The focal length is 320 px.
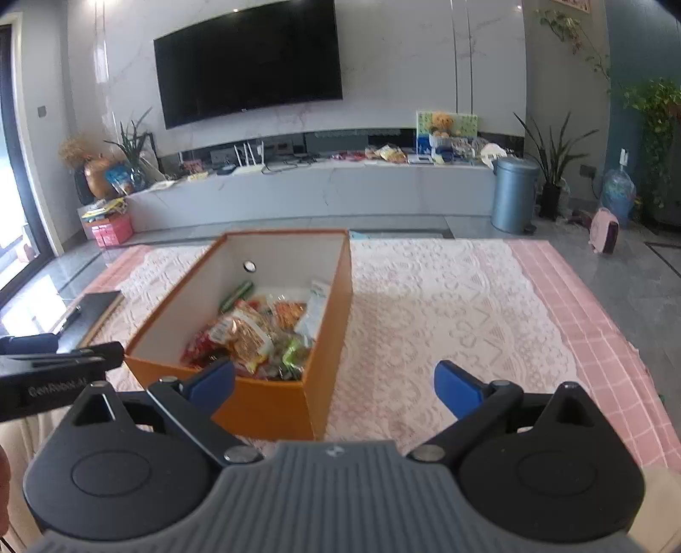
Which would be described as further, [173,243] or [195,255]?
[173,243]

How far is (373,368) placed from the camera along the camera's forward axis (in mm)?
404

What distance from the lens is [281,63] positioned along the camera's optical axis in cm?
149.8

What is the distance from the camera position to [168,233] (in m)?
1.954

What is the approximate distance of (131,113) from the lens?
1.745 m

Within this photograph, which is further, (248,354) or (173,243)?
(173,243)

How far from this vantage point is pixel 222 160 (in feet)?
6.412

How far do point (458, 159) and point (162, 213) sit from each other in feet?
6.445

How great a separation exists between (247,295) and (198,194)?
161.5 cm

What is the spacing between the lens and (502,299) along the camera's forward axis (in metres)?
0.495

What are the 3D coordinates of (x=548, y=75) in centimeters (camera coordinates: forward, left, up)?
(139.2, -140.4, 139.9)

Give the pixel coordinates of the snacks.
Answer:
(251, 336)

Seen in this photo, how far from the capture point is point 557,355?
1.231 ft

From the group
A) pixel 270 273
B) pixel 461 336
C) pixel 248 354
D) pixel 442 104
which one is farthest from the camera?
pixel 442 104

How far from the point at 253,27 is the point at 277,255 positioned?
172.5 centimetres

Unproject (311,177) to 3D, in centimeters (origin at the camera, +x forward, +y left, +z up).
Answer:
(176.2, 14.1, 63.3)

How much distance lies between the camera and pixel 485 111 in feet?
5.340

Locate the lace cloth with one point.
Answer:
[447,323]

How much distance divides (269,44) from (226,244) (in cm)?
162.7
